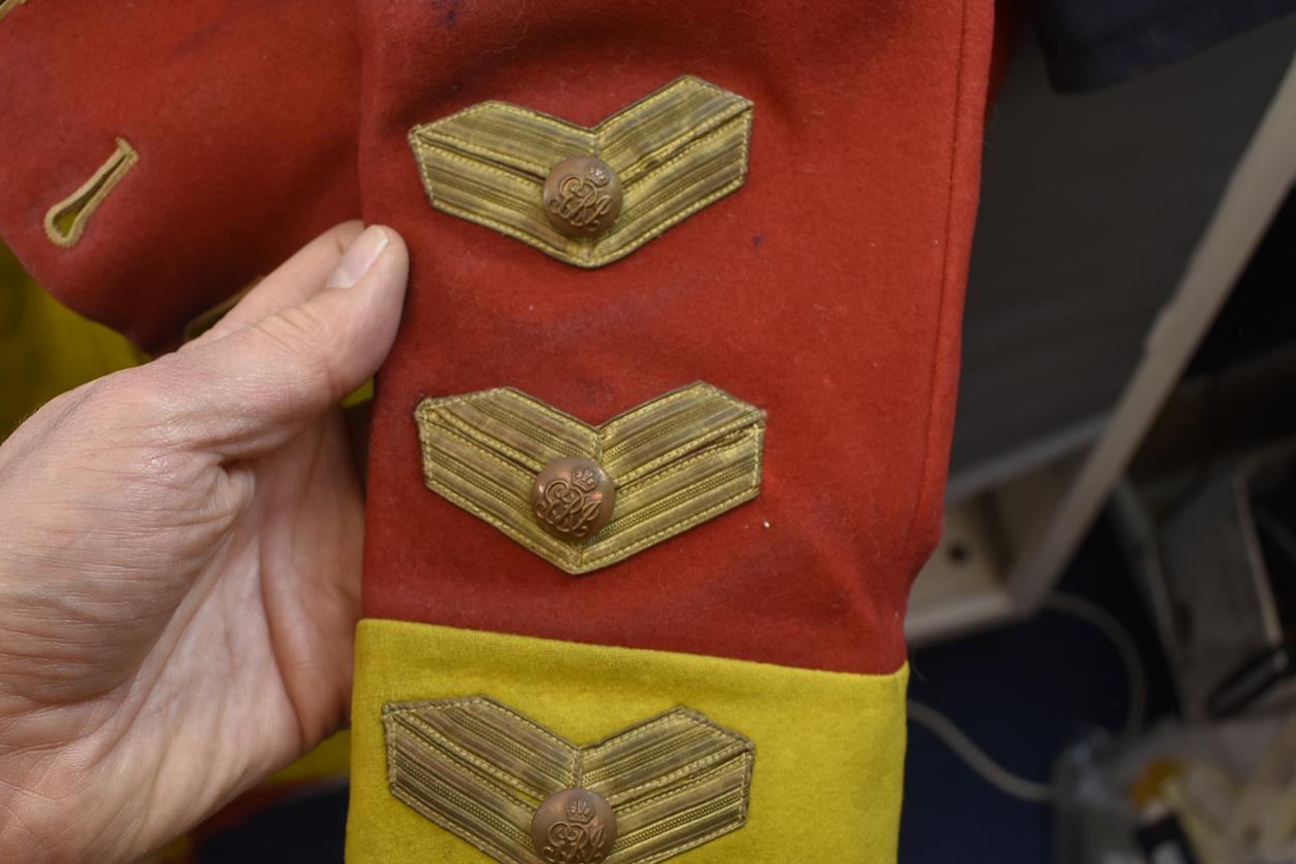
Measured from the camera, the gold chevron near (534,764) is 34 centimetres away.
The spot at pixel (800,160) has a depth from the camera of 34 centimetres.
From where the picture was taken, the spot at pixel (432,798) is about 34 centimetres away.
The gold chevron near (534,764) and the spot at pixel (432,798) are 2 centimetres apart.
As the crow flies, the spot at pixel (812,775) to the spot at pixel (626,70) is 15 centimetres.
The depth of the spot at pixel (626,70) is 34 centimetres.
